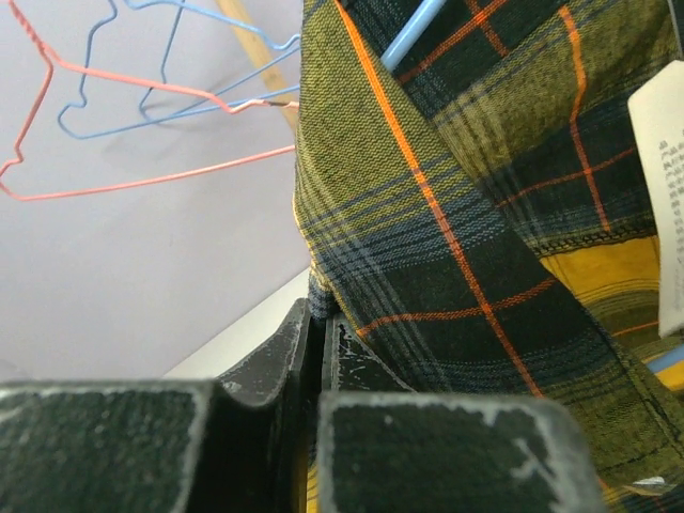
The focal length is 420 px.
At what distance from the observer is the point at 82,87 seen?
54.7cm

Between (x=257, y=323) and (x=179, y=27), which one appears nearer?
(x=179, y=27)

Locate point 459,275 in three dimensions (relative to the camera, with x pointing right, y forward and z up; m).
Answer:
(0.032, 0.113, -0.004)

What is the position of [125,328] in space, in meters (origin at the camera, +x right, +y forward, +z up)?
(-0.377, 0.728, -0.121)

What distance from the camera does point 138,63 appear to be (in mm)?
562

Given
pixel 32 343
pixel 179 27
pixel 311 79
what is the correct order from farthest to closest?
pixel 32 343
pixel 179 27
pixel 311 79

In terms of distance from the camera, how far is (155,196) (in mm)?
649

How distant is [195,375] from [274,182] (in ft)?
1.246

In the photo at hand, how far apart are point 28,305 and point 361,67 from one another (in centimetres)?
73.6

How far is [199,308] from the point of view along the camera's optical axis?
77.3 cm

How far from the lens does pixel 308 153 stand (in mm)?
107

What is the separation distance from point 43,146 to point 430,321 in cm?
63.7

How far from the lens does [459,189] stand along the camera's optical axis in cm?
10.8

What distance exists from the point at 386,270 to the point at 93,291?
69.8 centimetres

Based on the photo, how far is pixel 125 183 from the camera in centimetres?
62.2

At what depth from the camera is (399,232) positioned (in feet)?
0.359

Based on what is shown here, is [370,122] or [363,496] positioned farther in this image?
[370,122]

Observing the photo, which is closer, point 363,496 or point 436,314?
point 363,496

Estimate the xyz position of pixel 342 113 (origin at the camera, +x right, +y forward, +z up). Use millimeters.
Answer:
(0, 104, 36)

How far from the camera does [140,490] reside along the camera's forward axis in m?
0.030

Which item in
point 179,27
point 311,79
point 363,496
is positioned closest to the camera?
point 363,496

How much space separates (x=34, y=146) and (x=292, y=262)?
43.9 cm
